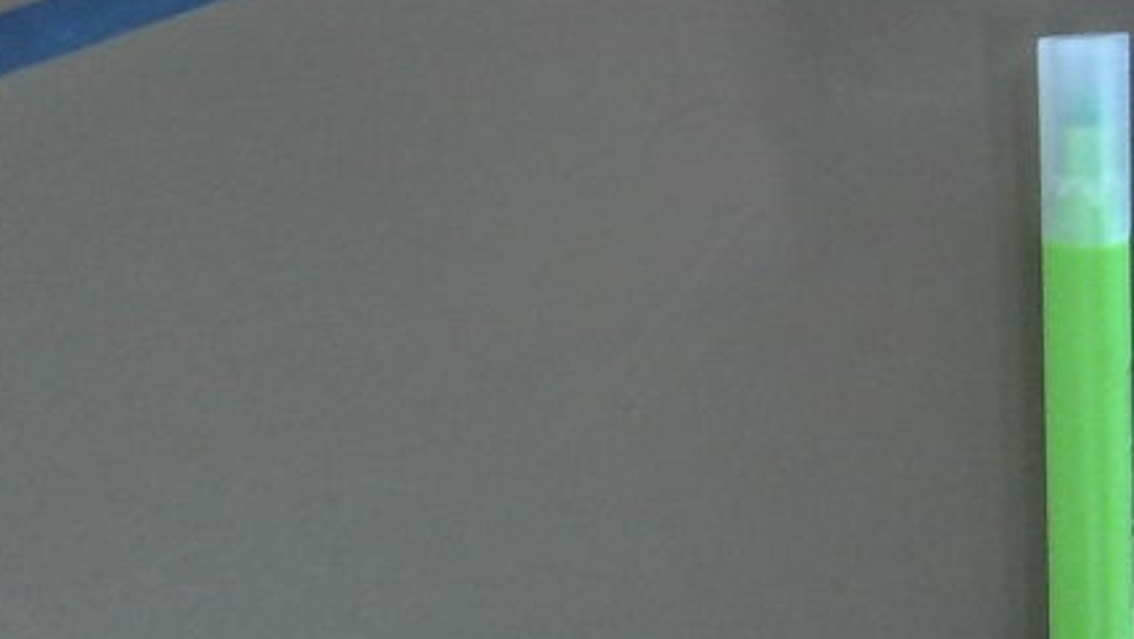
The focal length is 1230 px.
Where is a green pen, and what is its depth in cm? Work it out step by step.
Location: (1082, 173)
Endpoints: (1044, 398), (1129, 396)
Size in pixels = sqrt((1129 - 1044)^2 + (398 - 396)^2) = 85 px
Actual size ≈ 1.5 cm
Depth = focal length * actual size / size in pixels = 1230 * 1.5 / 85 = 21.7 cm
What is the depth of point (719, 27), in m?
0.220
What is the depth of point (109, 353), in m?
0.222
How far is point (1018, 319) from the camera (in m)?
0.232
